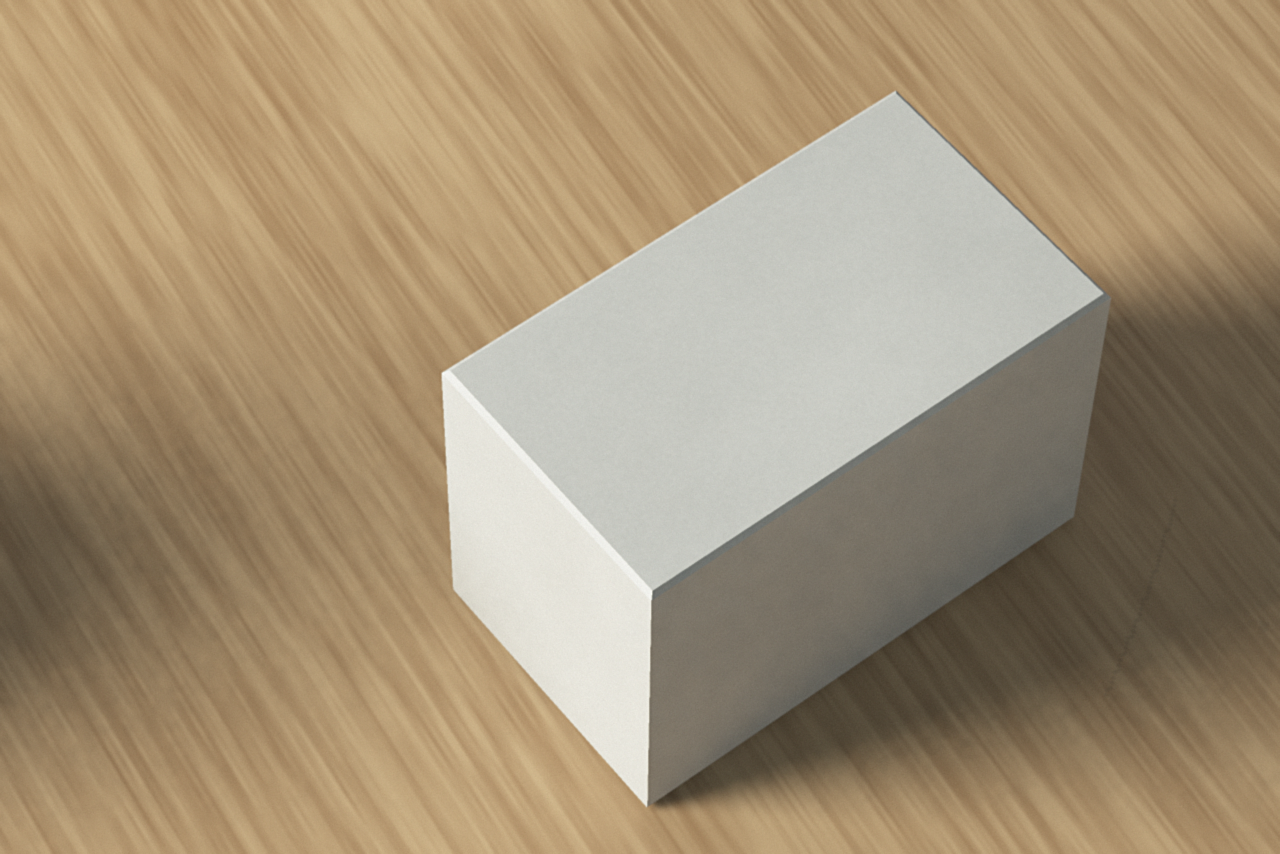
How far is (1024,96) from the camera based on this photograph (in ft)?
2.252

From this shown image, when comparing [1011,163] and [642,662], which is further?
[1011,163]

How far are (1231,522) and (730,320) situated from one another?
0.318 ft

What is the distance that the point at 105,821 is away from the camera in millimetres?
610

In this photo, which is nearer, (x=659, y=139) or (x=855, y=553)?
(x=855, y=553)

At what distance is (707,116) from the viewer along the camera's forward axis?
684 millimetres

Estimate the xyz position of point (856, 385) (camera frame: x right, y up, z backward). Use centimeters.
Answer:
(3.0, 0.6, -58.3)

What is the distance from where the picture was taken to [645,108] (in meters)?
0.684

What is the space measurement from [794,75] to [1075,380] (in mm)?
105

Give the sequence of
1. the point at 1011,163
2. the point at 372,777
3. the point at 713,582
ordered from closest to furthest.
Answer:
the point at 713,582, the point at 372,777, the point at 1011,163

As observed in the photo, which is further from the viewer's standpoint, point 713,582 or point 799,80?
point 799,80

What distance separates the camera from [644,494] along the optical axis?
0.573 metres

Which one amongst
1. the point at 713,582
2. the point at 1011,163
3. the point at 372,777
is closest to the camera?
the point at 713,582

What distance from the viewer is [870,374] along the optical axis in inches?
23.01

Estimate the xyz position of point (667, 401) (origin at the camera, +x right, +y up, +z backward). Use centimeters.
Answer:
(0.4, 0.4, -58.1)

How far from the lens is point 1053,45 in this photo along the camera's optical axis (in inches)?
27.27

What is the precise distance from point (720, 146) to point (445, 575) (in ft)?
0.302

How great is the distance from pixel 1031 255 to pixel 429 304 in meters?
0.110

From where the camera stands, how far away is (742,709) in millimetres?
609

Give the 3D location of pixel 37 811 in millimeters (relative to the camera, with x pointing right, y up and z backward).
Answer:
(-87, -56, -610)

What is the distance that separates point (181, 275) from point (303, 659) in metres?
0.074

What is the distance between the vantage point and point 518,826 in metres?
0.610

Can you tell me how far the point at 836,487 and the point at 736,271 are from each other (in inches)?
1.46
